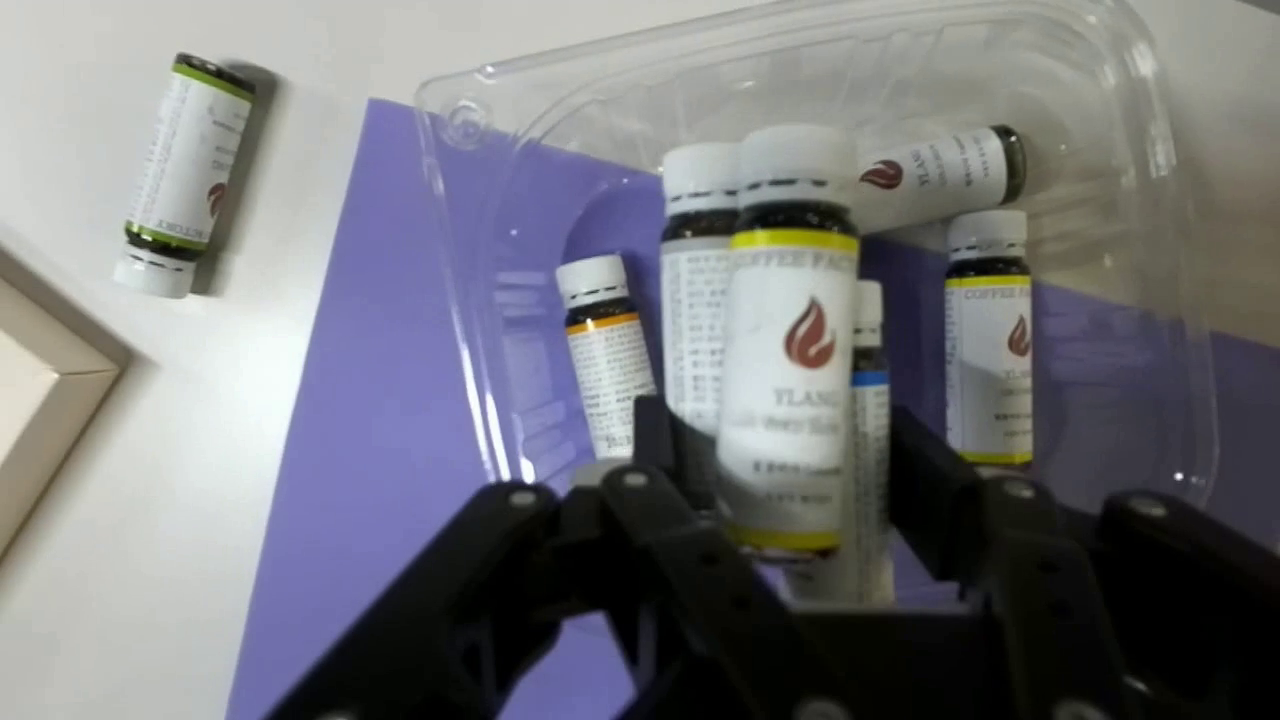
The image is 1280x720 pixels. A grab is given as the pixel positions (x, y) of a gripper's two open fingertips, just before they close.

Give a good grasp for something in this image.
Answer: [[148, 301], [251, 63]]

